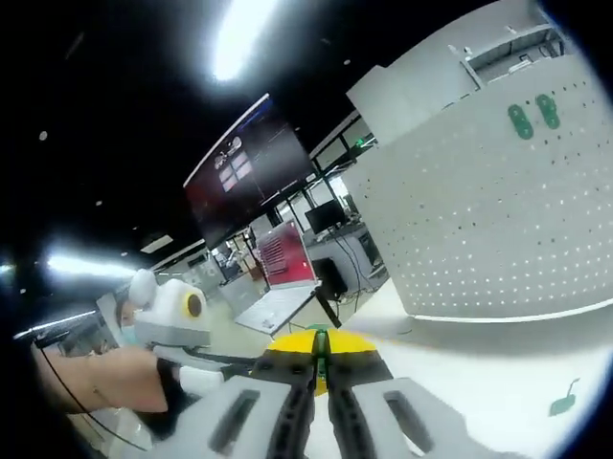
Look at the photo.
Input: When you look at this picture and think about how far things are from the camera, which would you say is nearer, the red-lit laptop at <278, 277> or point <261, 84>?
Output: red-lit laptop at <278, 277>
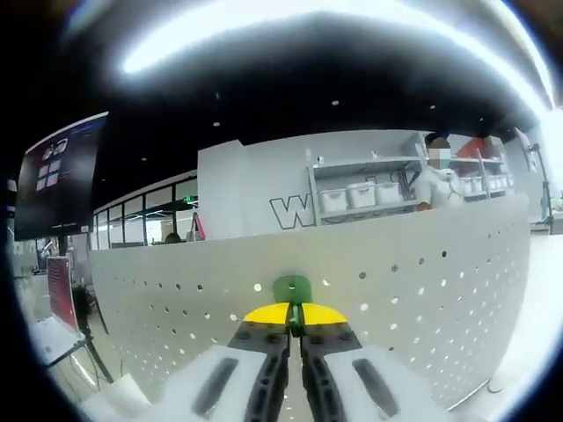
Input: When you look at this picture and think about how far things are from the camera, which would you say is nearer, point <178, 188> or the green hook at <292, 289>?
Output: green hook at <292, 289>
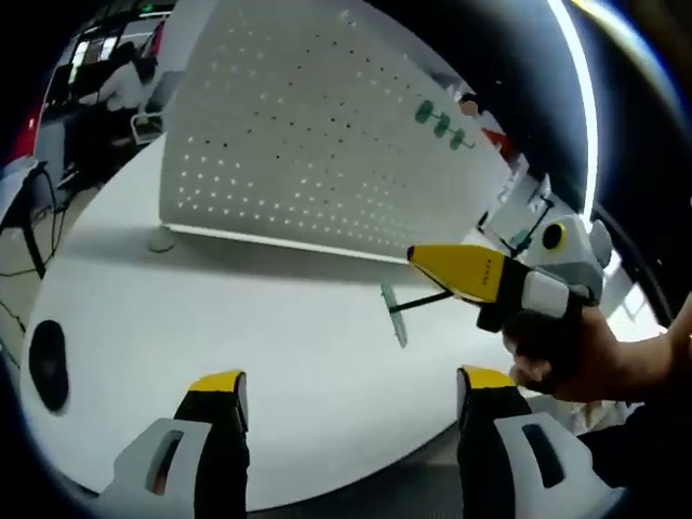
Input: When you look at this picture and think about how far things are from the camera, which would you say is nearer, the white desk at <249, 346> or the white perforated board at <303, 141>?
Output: white desk
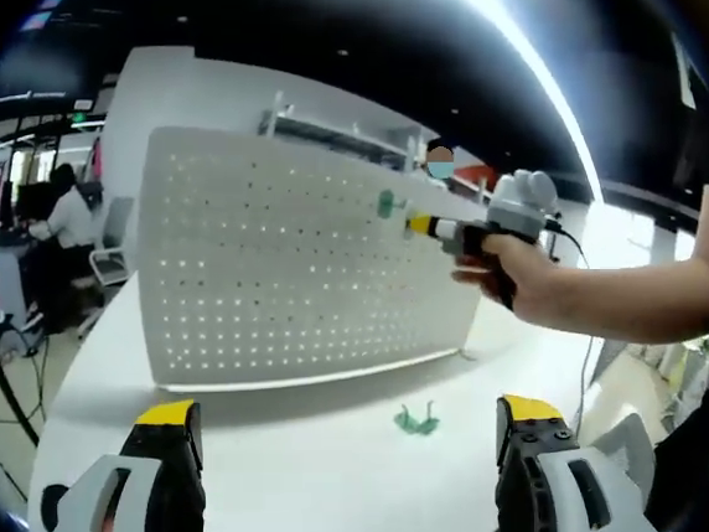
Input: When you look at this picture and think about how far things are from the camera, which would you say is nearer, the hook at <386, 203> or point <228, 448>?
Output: point <228, 448>
